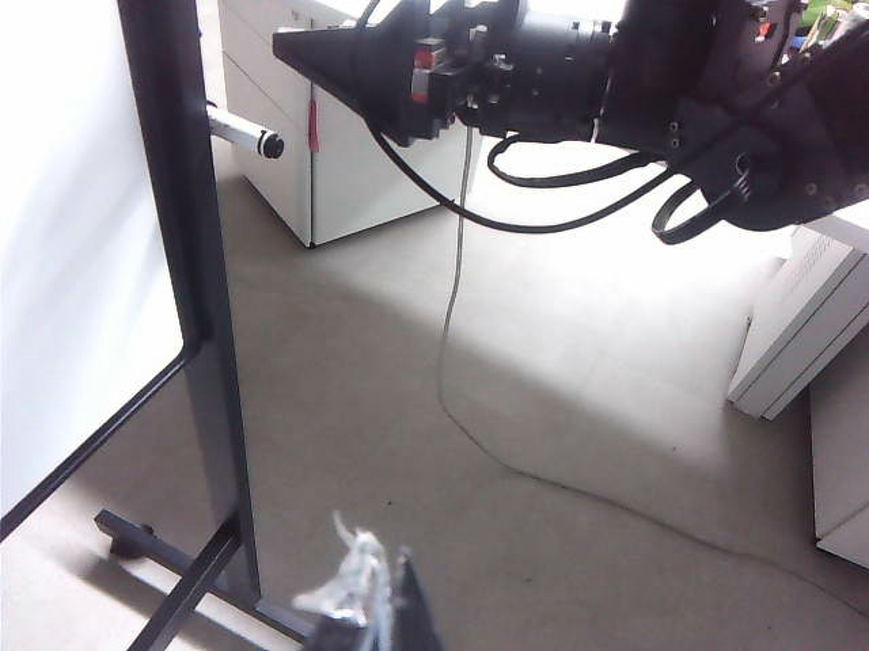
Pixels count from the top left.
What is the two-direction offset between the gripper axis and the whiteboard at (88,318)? left: 20.5 cm, down: 9.4 cm
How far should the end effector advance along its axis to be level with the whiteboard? roughly 25.7 cm
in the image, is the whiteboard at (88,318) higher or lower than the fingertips higher
